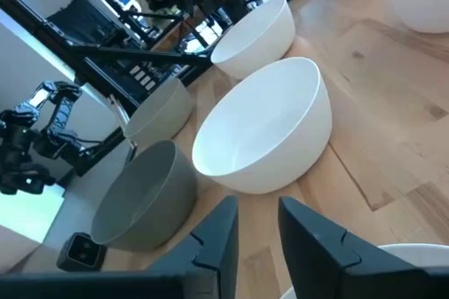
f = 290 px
<question>how far are the fingertips from the matte grey bowl at pixel [148, 187]? (in inches) No need to be exact. Digits only.</question>
<answer>15</answer>
<question>how much do we translate the arm in the plane normal to the approach direction to target the glossy white bowl at pixel [429, 16]
(in inches) No need to be exact. Digits only. Positive means right and up.</question>
<answer>[6, 3]</answer>
